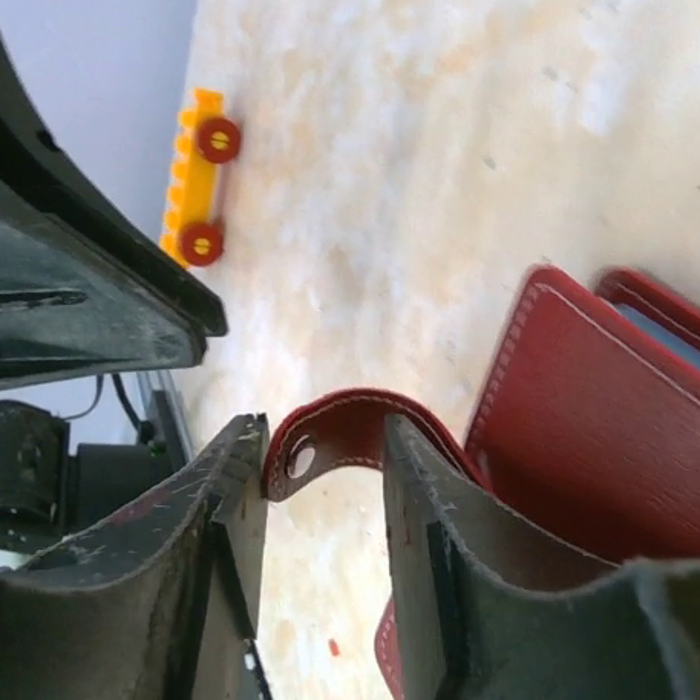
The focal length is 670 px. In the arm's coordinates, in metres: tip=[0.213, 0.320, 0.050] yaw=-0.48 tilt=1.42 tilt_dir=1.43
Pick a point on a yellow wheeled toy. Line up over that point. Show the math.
Yellow wheeled toy: pixel (198, 179)
Spot straight below the gripper: (344, 430)
Gap right in the picture ≈ -0.222 m
Gap up in the picture ≈ 0.195 m
Picture right, in the arm's axes = (cos(yaw), sin(yaw)) = (cos(-0.48), sin(-0.48)) = (0.887, -0.462)
Picture up, in the arm's axes = (-sin(yaw), cos(yaw)) = (0.462, 0.887)
Move = gap right × picture right + gap up × picture up = -0.222 × (0.887, -0.462) + 0.195 × (0.462, 0.887) = (-0.107, 0.276) m
Target = tip + move = (0.213, 0.320) + (-0.107, 0.276) = (0.106, 0.596) m
Length of the move = √((-0.107)² + 0.276²) = 0.296 m
Lined up before the move (within 0.02 m)? 0.296 ≥ 0.02, so no
